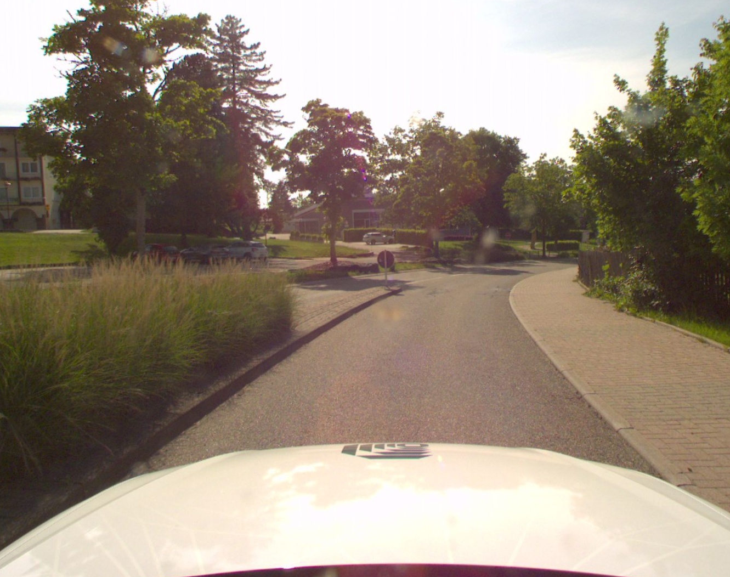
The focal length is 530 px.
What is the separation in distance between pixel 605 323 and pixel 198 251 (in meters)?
32.9

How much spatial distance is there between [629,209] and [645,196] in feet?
1.90

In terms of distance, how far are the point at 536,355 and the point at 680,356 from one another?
173 centimetres

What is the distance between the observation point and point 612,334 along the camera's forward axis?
8.32 m

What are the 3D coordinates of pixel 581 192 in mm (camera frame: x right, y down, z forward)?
(5473, -2401, 13104)

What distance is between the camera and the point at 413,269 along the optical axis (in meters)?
34.3

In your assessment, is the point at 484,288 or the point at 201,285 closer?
the point at 201,285

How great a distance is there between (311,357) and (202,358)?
1.91 meters

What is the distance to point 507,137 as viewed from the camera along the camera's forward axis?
7170 cm

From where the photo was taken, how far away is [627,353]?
276 inches

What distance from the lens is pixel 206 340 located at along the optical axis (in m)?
5.83

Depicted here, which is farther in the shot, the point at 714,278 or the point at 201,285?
the point at 714,278

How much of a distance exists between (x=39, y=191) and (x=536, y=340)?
72517 millimetres

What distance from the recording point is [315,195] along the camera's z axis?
98.0ft

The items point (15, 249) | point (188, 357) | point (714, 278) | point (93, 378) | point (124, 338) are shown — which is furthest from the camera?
point (15, 249)

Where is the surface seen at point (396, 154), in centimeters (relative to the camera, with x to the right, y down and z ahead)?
(369, -1507, 5925)

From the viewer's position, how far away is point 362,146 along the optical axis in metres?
28.4

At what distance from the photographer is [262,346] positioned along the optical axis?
7.17 m

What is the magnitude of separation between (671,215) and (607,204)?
180cm

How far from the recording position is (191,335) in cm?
521

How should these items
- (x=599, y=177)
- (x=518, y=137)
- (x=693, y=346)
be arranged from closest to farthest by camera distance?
1. (x=693, y=346)
2. (x=599, y=177)
3. (x=518, y=137)

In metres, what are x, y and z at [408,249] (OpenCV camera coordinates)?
(5.11, -4.48, 60.98)
